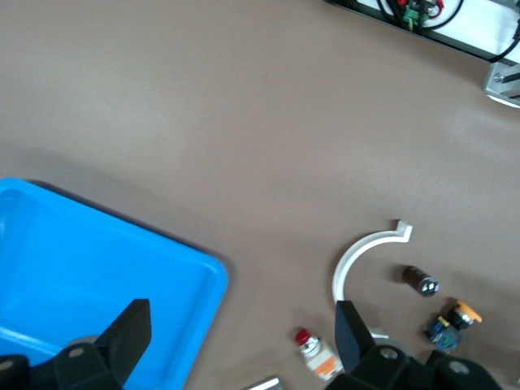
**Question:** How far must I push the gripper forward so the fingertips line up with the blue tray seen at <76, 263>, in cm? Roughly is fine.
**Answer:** 28

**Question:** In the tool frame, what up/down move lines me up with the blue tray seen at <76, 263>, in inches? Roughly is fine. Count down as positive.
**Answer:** 2

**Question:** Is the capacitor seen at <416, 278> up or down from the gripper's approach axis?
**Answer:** down

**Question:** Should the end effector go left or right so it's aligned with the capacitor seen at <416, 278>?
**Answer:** right

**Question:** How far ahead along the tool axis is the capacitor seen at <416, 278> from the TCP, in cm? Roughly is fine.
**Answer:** 28

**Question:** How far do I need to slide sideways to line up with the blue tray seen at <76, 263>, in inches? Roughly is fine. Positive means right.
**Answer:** -10

